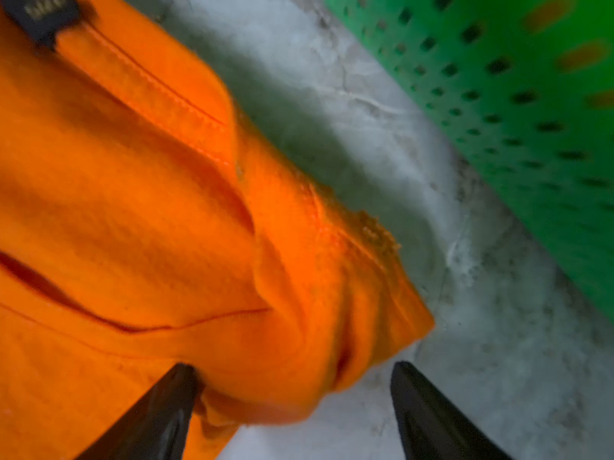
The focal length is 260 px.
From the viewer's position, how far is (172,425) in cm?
7.8

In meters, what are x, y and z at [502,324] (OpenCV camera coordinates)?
(0.088, 0.040, 0.122)

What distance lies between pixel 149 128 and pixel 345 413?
0.14m

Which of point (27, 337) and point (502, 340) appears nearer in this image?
point (27, 337)

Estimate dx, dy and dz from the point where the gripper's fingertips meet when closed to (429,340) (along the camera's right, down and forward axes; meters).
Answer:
(0.059, -0.004, 0.024)

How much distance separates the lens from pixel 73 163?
82 mm

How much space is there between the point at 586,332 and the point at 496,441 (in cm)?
6.5

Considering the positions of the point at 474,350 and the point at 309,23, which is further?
the point at 474,350

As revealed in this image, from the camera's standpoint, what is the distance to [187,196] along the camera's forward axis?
9.0 centimetres

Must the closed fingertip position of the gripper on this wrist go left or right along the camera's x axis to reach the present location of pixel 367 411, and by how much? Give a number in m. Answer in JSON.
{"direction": "right", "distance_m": 0.032}

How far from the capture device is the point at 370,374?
0.391ft

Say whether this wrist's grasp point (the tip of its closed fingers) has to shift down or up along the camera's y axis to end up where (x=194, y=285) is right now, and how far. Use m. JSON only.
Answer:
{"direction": "up", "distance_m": 0.031}

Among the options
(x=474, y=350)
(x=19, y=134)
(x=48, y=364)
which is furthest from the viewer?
(x=474, y=350)

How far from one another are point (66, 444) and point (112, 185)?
0.10 meters

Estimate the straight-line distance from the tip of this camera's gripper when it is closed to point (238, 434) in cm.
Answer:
5.0

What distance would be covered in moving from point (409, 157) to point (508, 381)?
110mm

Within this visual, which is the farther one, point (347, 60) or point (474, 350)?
point (474, 350)

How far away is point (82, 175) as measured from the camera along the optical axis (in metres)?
0.08

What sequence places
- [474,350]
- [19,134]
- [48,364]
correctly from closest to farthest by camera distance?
[19,134] → [48,364] → [474,350]

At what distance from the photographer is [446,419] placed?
0.07 meters

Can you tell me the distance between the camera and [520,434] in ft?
0.43

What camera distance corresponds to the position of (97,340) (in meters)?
0.10

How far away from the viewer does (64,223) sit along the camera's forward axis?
0.08 metres

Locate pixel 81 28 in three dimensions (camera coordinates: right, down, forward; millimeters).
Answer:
(-74, -62, 81)

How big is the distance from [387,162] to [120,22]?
0.335 feet

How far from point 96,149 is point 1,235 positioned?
0.132ft

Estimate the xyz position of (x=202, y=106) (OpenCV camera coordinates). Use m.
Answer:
(-0.037, -0.040, 0.088)
